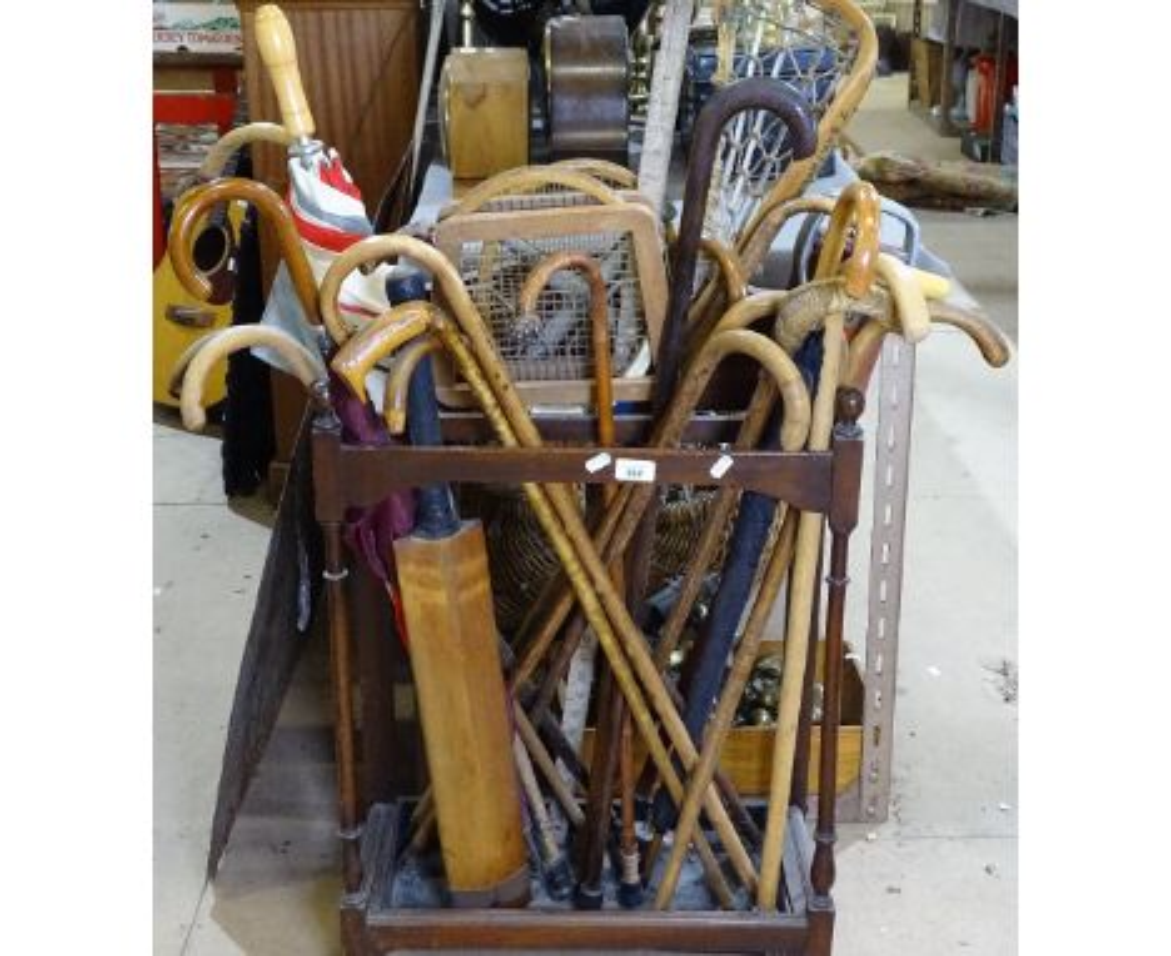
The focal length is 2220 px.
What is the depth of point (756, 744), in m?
3.283
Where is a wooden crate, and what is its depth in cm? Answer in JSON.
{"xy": [761, 739], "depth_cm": 327.9}
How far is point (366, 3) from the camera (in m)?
3.852
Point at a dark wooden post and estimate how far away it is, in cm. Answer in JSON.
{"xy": [339, 636], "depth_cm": 274.7}
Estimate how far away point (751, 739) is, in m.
3.280
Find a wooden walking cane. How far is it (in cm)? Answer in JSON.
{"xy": [806, 559], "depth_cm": 269.2}
